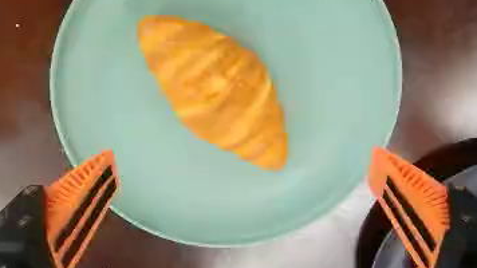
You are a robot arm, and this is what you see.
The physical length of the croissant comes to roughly 12.6 cm.
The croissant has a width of 6.7 cm.
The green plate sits 23.6 cm from the camera.
